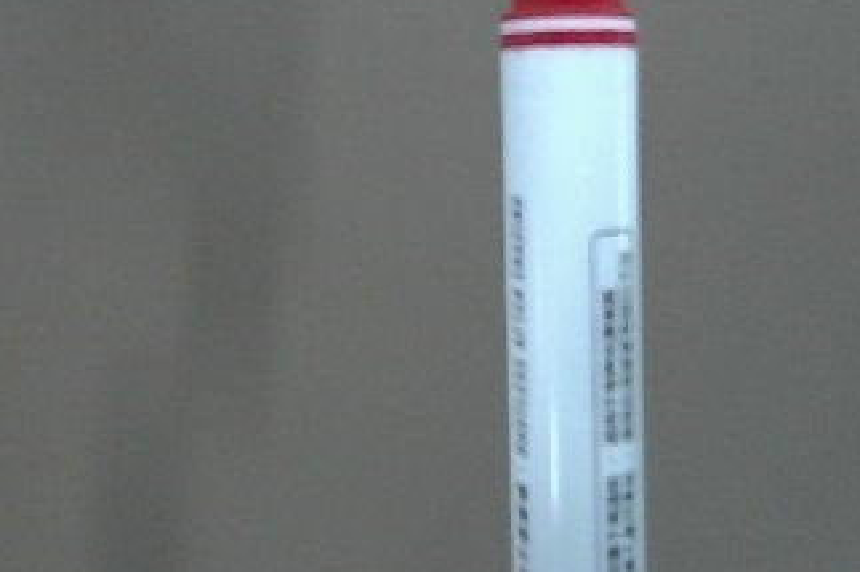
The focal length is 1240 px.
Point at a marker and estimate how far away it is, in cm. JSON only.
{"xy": [571, 30], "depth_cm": 12.1}
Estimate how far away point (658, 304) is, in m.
0.26
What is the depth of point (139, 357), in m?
0.25
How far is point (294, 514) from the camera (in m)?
0.25
